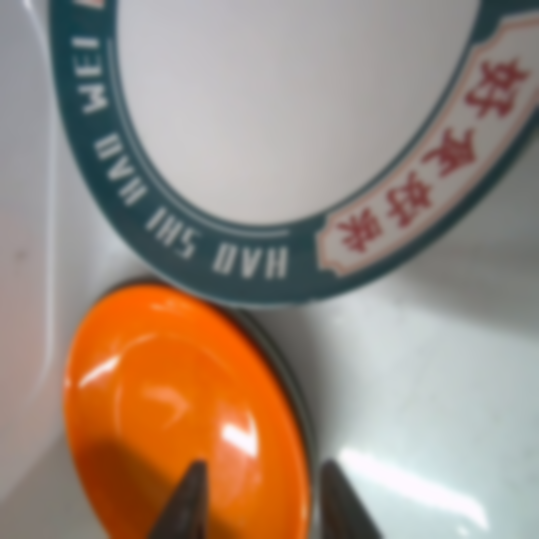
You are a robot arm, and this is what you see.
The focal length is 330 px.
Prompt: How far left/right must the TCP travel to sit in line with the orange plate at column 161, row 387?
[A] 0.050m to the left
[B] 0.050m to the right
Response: [A] 0.050m to the left

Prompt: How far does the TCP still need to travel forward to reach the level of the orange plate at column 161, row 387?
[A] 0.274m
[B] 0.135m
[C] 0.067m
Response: [C] 0.067m

